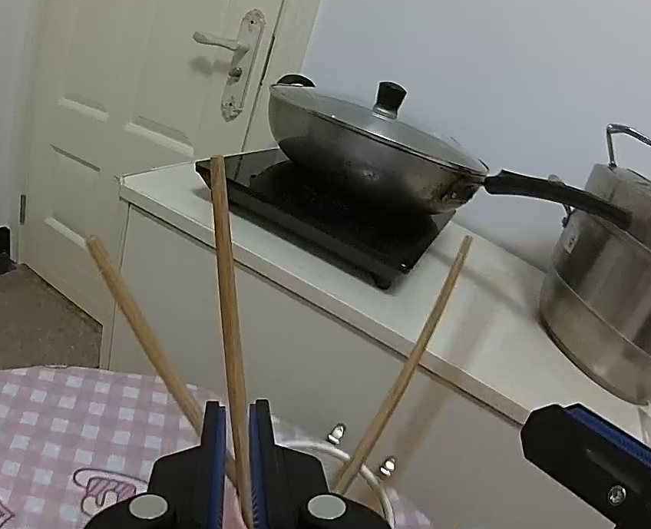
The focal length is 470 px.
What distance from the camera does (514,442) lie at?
416mm

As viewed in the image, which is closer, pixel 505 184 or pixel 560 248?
pixel 505 184

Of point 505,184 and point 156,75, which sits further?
point 156,75

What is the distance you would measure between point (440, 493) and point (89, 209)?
122.1cm

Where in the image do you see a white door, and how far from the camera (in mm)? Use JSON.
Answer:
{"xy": [180, 54], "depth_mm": 1001}

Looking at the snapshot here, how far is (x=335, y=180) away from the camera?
0.56 m

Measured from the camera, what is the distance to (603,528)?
38.9 cm

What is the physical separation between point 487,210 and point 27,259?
1.51 meters

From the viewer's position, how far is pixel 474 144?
0.82 meters

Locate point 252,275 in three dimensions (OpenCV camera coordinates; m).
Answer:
(-0.076, 0.011, 0.488)

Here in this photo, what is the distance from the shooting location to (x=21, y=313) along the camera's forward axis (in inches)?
50.77

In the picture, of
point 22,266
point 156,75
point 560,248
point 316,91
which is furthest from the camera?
point 22,266

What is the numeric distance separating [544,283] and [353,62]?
53.6 cm

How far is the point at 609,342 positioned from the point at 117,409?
531mm

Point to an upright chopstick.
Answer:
(229, 315)

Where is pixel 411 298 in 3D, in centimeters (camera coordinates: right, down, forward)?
(9.4, 3.6, 51.6)

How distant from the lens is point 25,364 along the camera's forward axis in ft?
3.69

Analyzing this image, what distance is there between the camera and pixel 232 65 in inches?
37.33

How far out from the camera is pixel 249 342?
51.0 cm
